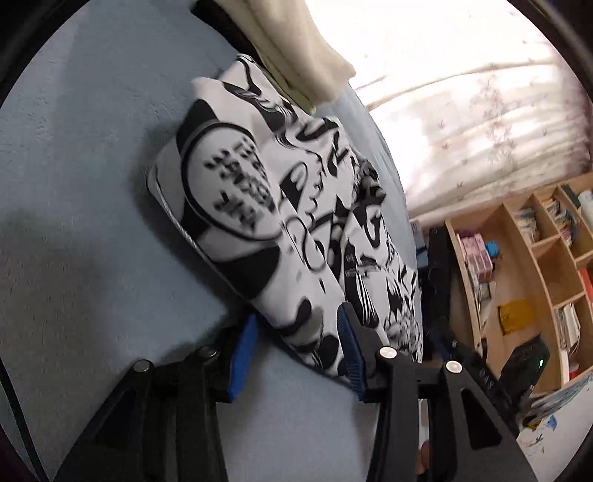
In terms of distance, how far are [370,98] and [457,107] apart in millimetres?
533

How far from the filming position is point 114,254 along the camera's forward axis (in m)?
0.074

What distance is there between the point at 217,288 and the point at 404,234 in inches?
31.76

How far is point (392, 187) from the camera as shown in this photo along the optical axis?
2.900 feet

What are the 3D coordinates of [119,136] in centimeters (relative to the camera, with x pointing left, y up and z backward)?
(9.3, 6.0, -8.2)

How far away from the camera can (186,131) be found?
0.222ft

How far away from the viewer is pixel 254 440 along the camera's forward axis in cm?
9.2

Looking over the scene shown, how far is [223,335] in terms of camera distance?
9.5 centimetres

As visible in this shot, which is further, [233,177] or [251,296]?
[251,296]

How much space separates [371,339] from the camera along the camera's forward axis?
0.088m

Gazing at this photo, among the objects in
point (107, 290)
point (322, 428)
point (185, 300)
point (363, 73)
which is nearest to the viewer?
point (107, 290)

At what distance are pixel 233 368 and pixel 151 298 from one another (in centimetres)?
4.7

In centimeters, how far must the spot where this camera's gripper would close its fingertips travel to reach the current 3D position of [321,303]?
1.7

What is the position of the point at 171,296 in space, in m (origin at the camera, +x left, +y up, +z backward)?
(0.057, -0.021, -0.093)

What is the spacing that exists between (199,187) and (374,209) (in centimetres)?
27.0

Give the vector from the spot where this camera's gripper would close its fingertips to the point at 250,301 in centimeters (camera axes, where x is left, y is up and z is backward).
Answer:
(2.2, 1.1, 2.2)

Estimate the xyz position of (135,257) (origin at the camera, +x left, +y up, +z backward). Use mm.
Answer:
(71, -3, -83)

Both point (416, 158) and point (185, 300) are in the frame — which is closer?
point (185, 300)

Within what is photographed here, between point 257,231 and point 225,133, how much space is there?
0.042 m

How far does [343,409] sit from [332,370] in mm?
51

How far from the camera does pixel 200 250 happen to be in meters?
0.095

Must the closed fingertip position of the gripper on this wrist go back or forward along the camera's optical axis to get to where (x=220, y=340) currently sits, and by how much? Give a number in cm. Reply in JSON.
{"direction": "back", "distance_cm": 4.0}

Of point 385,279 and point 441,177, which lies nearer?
point 385,279

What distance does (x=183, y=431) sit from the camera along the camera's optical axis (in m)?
0.042

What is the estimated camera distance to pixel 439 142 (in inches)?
44.52

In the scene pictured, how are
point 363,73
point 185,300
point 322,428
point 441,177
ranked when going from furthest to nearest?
point 441,177, point 363,73, point 322,428, point 185,300

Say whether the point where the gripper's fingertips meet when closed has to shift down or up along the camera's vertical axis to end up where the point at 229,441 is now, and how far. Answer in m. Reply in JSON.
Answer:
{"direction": "down", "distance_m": 0.059}
